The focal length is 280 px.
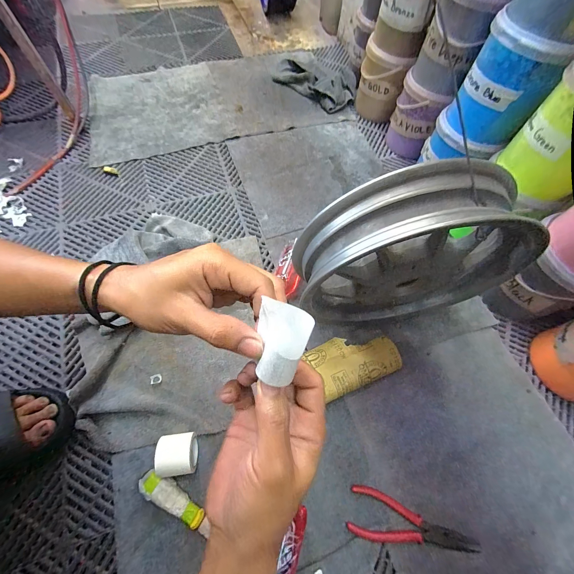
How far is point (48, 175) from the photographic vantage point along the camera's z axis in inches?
26.78

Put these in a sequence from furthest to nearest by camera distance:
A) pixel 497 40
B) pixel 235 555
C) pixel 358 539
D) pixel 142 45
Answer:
pixel 142 45, pixel 497 40, pixel 358 539, pixel 235 555

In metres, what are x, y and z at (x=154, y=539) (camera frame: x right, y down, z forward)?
(-0.192, 0.365, 0.399)

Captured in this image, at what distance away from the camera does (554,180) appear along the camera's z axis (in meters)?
0.49

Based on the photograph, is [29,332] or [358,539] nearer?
[358,539]

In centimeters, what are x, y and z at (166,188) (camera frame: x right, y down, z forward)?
(-30.3, -24.8, 69.6)

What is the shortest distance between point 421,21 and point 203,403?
92.7 cm

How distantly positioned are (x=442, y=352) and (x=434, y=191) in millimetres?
365

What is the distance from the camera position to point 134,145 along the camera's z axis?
0.74 m

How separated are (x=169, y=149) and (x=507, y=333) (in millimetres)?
923

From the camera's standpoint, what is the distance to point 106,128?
2.483 feet

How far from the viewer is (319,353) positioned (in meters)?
0.50

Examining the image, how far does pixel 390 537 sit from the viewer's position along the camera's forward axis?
1.325 feet

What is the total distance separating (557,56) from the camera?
42.4 cm

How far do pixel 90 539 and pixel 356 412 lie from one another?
0.44 m

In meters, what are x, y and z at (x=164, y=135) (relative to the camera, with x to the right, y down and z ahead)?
(-0.337, -0.418, 0.760)

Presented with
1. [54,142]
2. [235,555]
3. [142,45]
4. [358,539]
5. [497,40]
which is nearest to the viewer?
[235,555]

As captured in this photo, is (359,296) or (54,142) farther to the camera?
(54,142)

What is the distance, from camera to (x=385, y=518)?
417 millimetres

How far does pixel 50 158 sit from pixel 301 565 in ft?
3.29

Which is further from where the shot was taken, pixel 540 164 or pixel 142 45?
pixel 142 45

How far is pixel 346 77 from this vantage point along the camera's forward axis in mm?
841

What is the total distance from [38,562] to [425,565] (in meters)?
0.54
